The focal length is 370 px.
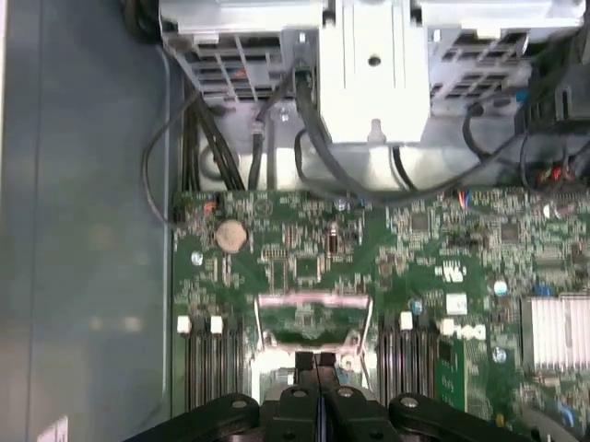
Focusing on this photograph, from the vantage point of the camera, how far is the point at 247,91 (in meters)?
0.235

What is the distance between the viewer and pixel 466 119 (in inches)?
9.10

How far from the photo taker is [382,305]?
0.236 metres

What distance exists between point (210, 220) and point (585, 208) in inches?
9.65

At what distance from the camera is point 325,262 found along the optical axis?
0.239 metres

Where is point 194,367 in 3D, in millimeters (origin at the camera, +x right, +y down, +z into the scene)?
(-64, 92, 235)

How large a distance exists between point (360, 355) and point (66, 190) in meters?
0.185

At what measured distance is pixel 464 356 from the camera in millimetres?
200

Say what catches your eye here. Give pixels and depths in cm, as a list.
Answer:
- cpu cover [313, 298]: 23.5 cm

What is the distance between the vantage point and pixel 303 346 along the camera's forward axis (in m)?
0.229

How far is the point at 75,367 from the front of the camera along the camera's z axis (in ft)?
0.462

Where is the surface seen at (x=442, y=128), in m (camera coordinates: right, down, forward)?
(0.105, -0.068, 0.255)

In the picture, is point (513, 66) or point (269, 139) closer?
point (513, 66)

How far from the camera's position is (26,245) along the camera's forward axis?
4.47 inches

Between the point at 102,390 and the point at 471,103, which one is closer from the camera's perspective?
the point at 102,390

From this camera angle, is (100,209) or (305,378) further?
(100,209)

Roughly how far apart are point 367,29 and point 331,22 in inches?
0.65

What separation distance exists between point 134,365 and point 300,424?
133mm
